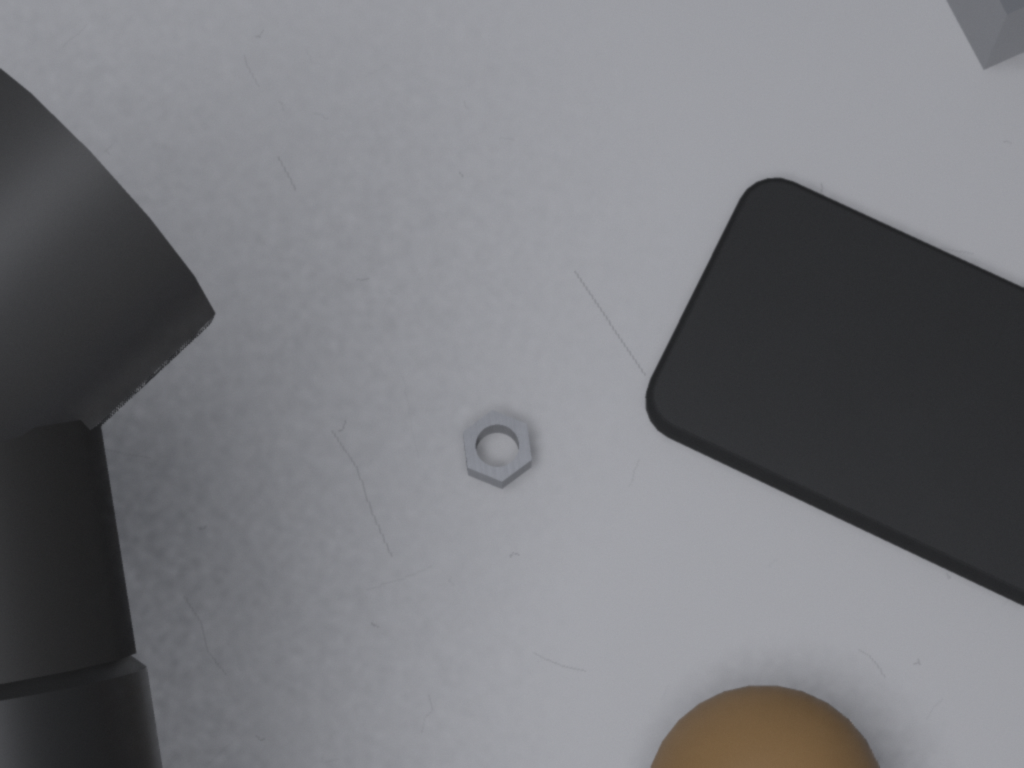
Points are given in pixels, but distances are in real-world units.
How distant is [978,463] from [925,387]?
0.02 meters

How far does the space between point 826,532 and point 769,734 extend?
8.2cm

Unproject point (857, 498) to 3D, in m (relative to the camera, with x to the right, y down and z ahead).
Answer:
(0.085, 0.028, 0.772)

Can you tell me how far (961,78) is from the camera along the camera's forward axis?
81.0cm

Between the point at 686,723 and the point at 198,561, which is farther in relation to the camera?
the point at 198,561

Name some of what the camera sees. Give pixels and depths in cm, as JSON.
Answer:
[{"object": "nut", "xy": [491, 427], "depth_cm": 77.8}]

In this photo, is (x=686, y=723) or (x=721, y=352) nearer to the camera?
(x=686, y=723)

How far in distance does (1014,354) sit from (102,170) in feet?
0.94

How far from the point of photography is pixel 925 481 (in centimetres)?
77.3

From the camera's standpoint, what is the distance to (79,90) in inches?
31.81

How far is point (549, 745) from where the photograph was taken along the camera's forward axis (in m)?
0.76

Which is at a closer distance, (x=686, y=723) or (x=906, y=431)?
(x=686, y=723)

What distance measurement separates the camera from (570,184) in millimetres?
802

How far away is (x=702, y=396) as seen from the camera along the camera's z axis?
77.9 centimetres

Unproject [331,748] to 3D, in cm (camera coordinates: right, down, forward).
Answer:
(-4.4, 8.9, 76.4)

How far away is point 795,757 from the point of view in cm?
70.8

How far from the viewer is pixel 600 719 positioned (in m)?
0.77

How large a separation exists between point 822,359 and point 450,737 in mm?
132
